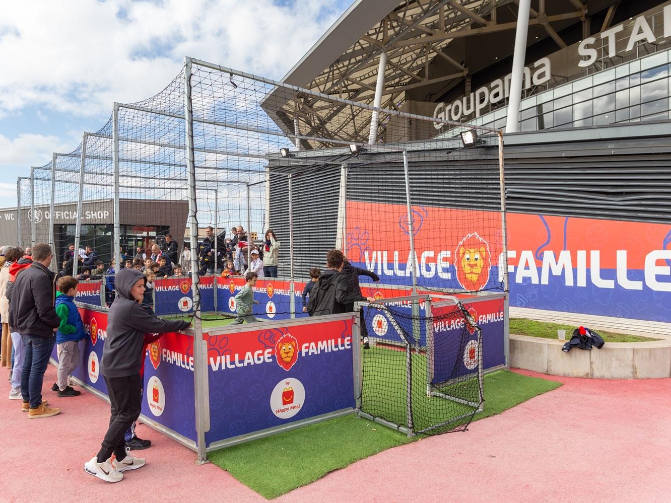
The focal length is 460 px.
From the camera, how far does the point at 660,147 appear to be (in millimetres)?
7504

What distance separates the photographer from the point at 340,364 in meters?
4.84

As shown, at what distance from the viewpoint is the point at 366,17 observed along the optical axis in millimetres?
14209

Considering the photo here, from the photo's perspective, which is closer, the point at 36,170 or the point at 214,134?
the point at 214,134

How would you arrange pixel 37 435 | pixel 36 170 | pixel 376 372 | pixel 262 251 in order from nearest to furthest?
pixel 37 435 → pixel 376 372 → pixel 36 170 → pixel 262 251

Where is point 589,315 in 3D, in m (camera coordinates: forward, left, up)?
(8.40, -4.59, -1.16)

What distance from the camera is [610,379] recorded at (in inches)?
245

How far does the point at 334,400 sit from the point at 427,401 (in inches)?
49.2

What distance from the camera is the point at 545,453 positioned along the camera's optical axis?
157 inches

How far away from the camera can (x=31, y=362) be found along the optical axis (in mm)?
4984

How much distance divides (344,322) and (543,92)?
30.6 feet

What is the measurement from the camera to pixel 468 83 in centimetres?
2231

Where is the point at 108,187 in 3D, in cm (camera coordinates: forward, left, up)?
(820, 400, 113)

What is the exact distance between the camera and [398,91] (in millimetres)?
26383

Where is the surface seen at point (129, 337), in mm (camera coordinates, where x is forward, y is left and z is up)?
(3719, 1648, -688)

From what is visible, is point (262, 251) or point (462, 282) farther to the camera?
point (262, 251)

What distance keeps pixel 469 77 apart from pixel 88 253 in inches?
725

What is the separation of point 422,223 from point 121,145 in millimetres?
7075

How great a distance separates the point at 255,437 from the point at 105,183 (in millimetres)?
6356

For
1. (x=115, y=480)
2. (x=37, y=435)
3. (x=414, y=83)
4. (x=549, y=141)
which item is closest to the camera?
(x=115, y=480)

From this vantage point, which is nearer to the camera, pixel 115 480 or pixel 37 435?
pixel 115 480

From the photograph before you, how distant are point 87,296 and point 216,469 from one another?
759cm

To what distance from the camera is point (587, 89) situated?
32.3 ft
